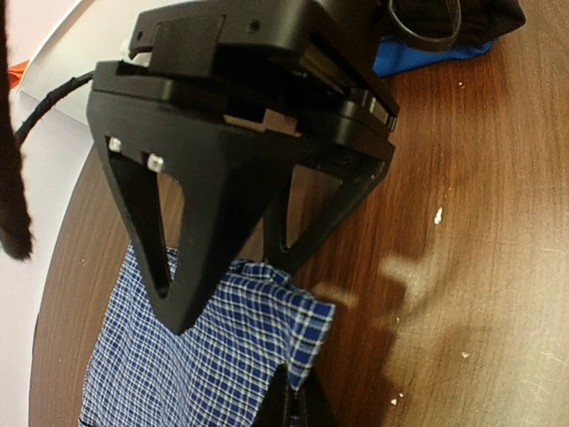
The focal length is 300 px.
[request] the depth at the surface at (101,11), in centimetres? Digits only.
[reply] 21.1
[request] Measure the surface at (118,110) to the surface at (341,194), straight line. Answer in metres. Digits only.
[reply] 0.099
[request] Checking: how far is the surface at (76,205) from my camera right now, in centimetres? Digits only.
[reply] 38.0
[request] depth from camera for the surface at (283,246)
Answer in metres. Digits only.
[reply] 0.156
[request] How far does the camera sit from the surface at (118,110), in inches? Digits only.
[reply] 2.5
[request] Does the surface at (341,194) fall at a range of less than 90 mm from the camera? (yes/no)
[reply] No.
